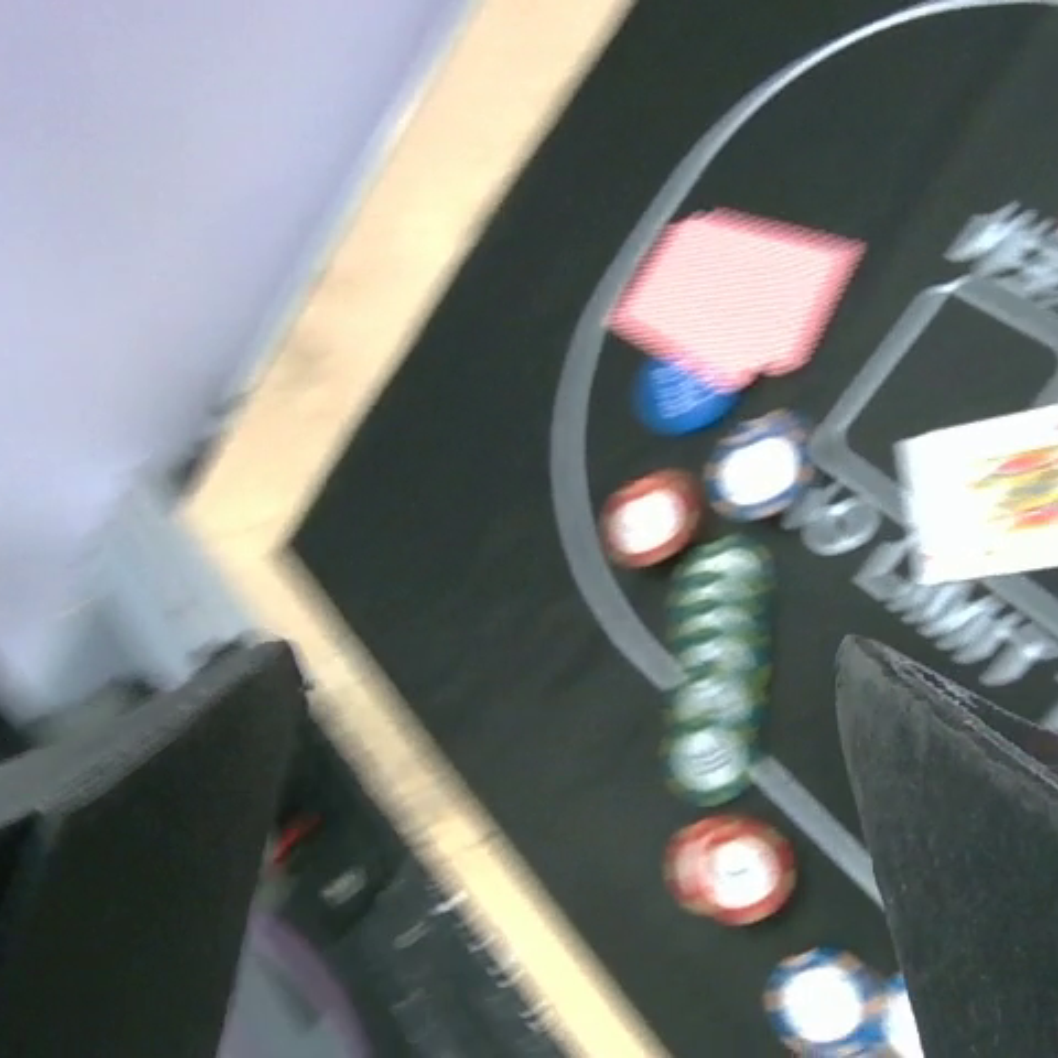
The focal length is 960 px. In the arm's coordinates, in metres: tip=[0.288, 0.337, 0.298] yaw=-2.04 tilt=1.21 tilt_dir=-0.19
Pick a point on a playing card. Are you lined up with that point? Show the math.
Playing card: at (1045, 490)
Going straight down, the gripper lands at: (996, 789)
Gap right in the picture ≈ 0.035 m
Gap up in the picture ≈ 0.113 m
Picture right, in the arm's axes = (cos(yaw), sin(yaw)) = (cos(-2.04), sin(-2.04)) = (-0.452, -0.892)
Picture up, in the arm's axes = (-sin(yaw), cos(yaw)) = (0.892, -0.452)
Move = gap right · picture right + gap up · picture up = 0.035 · (-0.452, -0.892) + 0.113 · (0.892, -0.452) = (0.085, -0.082) m
Goal = tip + move = (0.288, 0.337) + (0.085, -0.082) = (0.373, 0.255) m
Length of the move = √(0.085² + (-0.082)²) = 0.118 m
Lined up (within 0.02 m)? 0.118 ≥ 0.02, so no
